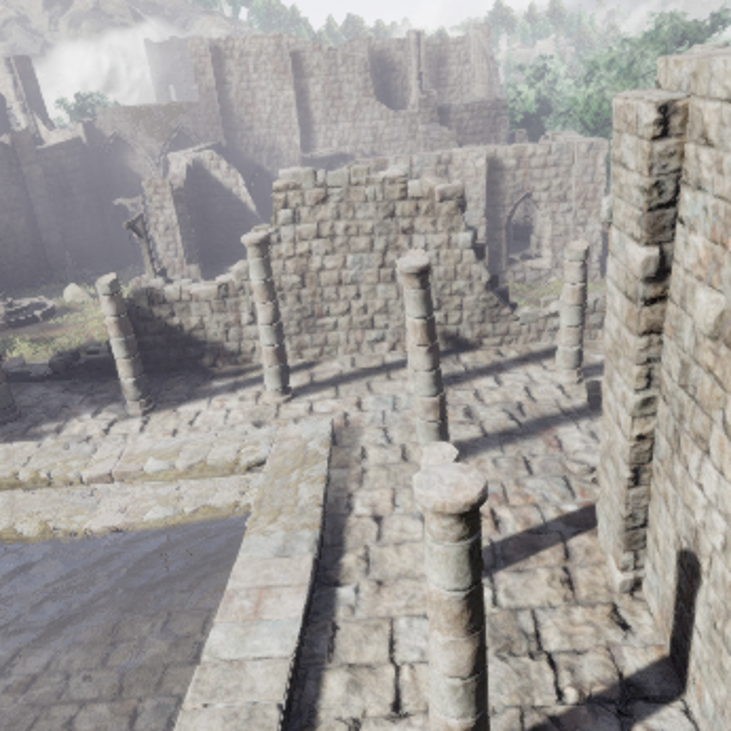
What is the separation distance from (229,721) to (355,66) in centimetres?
4468

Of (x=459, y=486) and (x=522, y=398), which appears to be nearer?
(x=459, y=486)

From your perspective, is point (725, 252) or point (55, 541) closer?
point (725, 252)

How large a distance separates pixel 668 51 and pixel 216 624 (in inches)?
1894

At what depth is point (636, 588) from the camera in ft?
30.9

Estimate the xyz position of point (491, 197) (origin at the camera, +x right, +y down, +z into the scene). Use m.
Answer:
(5.39, -6.99, 29.03)

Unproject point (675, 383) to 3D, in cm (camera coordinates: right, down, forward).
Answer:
(354, 22, 754)

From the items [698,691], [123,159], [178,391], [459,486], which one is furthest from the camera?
[123,159]

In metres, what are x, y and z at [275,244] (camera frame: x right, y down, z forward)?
(-2.26, -3.05, 17.85)

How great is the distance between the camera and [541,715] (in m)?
7.72

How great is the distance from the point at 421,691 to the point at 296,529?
3.66 m

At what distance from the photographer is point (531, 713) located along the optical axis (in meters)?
7.76

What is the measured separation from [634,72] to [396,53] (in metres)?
22.9

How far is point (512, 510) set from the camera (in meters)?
11.5

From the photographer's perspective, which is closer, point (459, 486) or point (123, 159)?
point (459, 486)

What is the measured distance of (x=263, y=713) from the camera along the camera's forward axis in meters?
7.73

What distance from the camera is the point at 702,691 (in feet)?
23.7

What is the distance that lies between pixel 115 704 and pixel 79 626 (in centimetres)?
186

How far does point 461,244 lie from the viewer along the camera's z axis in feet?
57.7

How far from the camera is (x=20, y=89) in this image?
4734 centimetres

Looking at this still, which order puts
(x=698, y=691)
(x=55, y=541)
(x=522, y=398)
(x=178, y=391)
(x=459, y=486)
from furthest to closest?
(x=178, y=391)
(x=522, y=398)
(x=55, y=541)
(x=698, y=691)
(x=459, y=486)

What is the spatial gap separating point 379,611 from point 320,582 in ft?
3.79

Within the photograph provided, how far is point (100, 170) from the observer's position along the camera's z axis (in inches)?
1856
